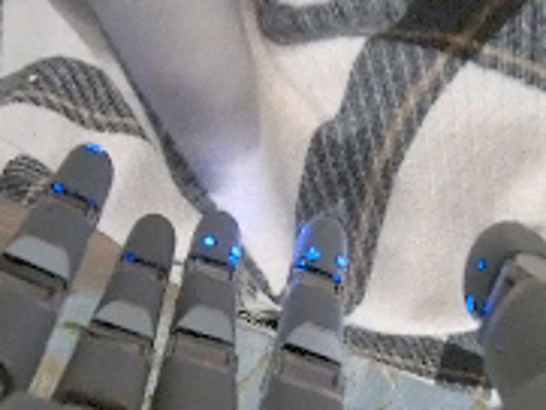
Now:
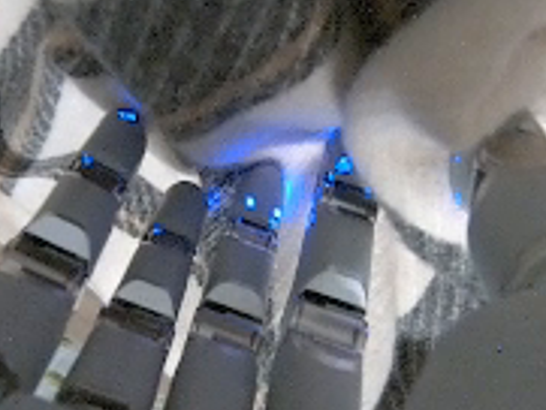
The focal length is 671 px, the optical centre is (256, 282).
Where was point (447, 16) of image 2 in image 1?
out of view
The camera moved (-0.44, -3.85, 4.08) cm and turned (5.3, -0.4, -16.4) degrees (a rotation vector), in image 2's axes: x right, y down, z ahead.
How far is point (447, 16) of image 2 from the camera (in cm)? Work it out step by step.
In image 1: out of view, so can't triangulate
Estimated depth: about 11.0 cm
